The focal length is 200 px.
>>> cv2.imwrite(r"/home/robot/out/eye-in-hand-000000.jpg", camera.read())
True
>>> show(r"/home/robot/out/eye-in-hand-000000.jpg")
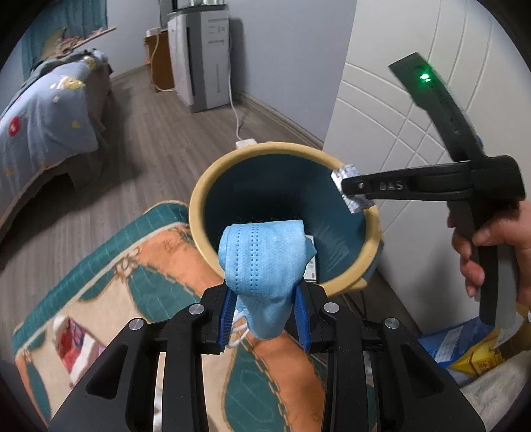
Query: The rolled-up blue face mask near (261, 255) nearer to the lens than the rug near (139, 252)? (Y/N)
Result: Y
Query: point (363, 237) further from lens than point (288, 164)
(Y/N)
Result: N
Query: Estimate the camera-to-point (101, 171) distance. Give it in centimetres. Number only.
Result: 67.0
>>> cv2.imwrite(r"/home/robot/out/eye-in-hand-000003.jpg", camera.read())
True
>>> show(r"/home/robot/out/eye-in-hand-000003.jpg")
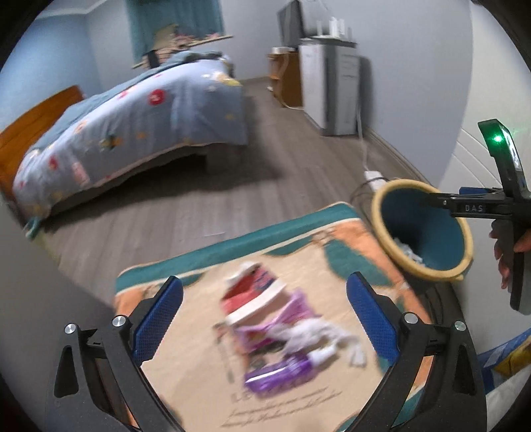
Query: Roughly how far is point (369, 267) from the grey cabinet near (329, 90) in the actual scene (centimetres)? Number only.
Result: 102.8
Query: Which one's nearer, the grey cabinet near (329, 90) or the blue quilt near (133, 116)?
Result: blue quilt
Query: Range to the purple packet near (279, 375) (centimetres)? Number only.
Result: 20.3
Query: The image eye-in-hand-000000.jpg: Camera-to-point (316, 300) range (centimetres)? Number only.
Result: 8.5
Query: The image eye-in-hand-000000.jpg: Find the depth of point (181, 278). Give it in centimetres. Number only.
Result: 21.9
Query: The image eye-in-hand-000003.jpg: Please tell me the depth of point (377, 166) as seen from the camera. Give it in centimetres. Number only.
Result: 89.8
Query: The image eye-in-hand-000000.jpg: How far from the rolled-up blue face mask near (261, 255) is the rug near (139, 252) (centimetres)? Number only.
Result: 20.7
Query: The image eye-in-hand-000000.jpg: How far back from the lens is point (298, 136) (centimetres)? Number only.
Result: 77.1
